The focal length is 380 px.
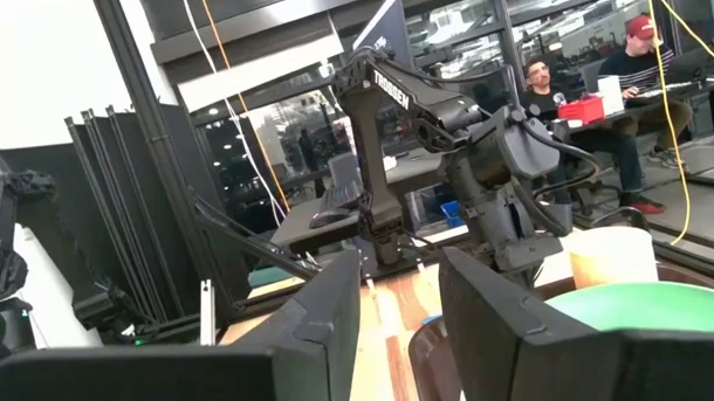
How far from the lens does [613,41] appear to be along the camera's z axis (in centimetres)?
347.0

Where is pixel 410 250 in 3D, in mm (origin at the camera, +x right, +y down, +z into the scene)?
(116, 109, 823)

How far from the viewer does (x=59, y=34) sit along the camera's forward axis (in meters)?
2.86

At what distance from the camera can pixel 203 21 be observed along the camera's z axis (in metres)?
3.47

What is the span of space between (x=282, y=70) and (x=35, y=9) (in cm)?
182.4

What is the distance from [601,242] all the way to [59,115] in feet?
11.31

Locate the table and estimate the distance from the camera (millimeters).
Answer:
(388,326), 598 millimeters

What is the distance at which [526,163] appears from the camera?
37.2 centimetres

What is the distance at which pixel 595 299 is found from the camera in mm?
367

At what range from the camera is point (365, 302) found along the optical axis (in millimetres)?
710

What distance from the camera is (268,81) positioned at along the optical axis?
3.55 metres

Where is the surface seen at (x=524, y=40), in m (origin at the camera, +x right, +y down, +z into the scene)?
(1.589, -1.517, 3.542)

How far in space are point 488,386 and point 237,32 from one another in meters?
3.87

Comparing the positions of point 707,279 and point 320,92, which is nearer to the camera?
point 707,279

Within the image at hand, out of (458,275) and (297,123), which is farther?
(297,123)

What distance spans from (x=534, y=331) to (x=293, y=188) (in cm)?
363.7

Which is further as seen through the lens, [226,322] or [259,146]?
[259,146]

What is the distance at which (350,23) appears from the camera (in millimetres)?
3458
